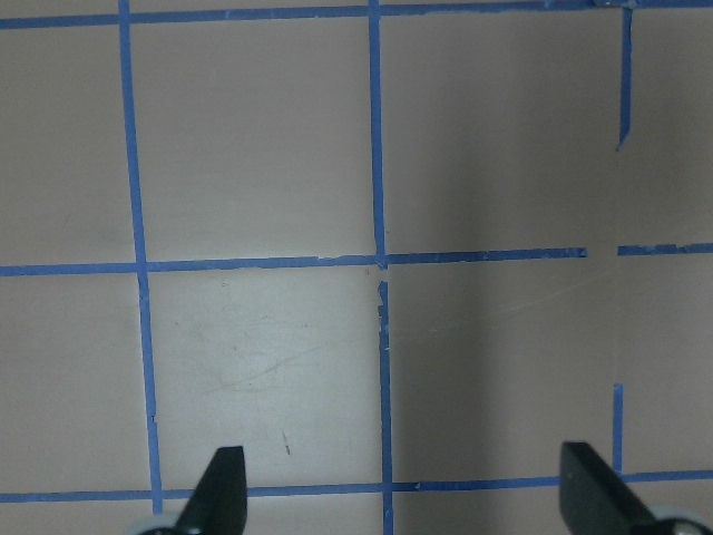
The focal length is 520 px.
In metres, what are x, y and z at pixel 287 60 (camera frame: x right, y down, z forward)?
(-0.069, -0.201, 0.497)

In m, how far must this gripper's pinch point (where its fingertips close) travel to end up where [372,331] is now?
0.365

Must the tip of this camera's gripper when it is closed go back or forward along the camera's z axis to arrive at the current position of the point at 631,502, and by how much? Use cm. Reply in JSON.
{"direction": "back", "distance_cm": 4.8}

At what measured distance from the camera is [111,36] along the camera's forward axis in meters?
0.495

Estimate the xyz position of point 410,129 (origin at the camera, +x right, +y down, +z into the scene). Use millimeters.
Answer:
(50, -136, 504)

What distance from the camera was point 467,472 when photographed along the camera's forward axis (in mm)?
540

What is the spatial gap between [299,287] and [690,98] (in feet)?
1.396

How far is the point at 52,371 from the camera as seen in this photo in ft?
1.730

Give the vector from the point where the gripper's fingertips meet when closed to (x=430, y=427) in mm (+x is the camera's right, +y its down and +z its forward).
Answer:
(61, 106, 374)

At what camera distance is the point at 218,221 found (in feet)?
1.683

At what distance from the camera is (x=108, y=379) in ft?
1.735

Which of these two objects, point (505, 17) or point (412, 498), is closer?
point (505, 17)

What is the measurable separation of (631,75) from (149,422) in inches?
23.34

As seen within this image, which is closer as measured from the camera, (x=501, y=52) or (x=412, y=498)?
(x=501, y=52)

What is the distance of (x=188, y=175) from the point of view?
1.667ft

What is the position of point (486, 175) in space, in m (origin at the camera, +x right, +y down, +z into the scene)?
(0.125, -0.093, 0.509)

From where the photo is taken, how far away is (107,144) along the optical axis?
0.505m

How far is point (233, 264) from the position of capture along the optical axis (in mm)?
517

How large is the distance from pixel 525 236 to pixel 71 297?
0.459 metres

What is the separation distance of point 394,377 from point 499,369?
10.7 cm

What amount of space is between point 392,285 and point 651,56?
334 mm

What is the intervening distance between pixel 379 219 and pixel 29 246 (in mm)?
350

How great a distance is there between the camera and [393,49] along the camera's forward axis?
0.496 m

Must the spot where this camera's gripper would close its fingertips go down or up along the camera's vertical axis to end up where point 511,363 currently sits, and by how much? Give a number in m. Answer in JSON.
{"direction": "down", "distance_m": 0.039}
